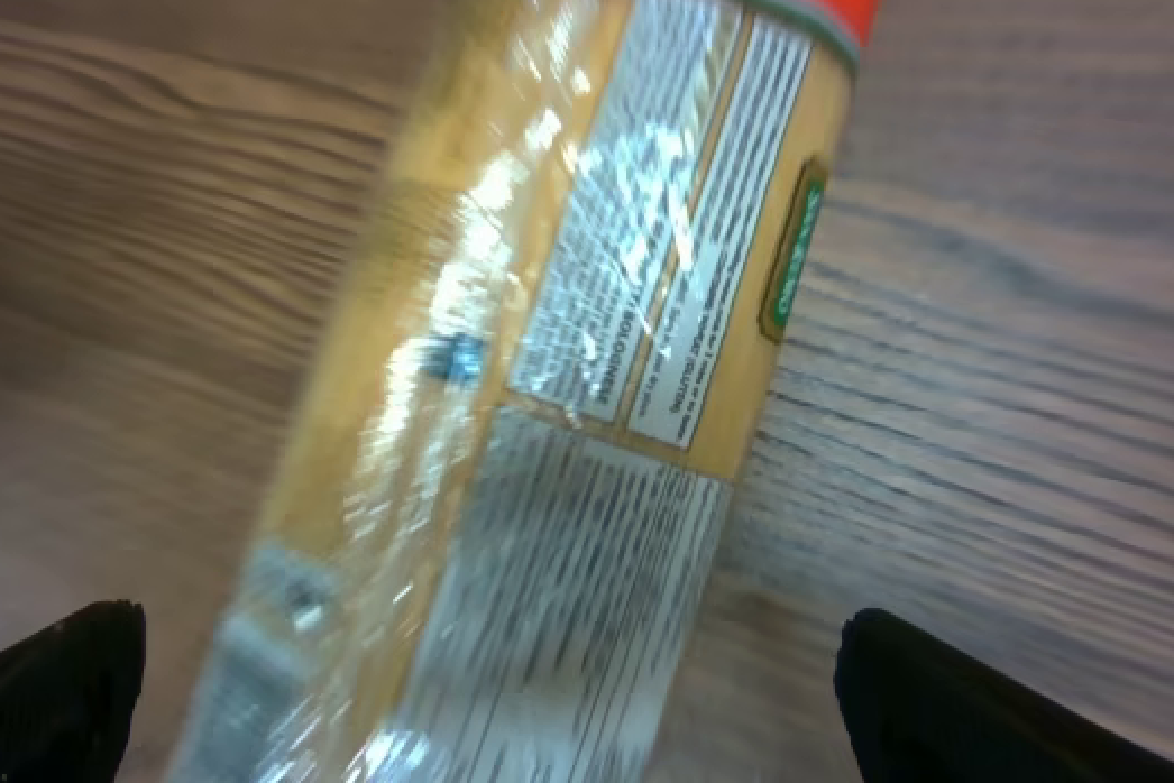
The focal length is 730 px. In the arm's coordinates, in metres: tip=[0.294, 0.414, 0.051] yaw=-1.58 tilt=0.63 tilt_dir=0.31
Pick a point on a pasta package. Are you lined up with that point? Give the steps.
Pasta package: pixel (452, 629)
Where the gripper would land if lowered vertically: (526, 615)
Offset right in the image ≈ -0.012 m
Offset up in the image ≈ -0.003 m
Image right, in the arm's axes = (cos(yaw), sin(yaw)) = (cos(-1.58), sin(-1.58)) = (-0.009, -1.000)
Image up, in the arm's axes = (-sin(yaw), cos(yaw)) = (1.000, -0.009)
Move = offset right × image right + offset up × image up = -0.012 × (-0.009, -1.000) + (-0.003) × (1.000, -0.009) = (-0.003, 0.012) m
New position = tip + move = (0.294, 0.414) + (-0.003, 0.012) = (0.291, 0.426) m
Distance to move = √((-0.003)² + 0.012²) = 0.012 m
Lined up (within 0.02 m)? 0.012 < 0.02, so yes
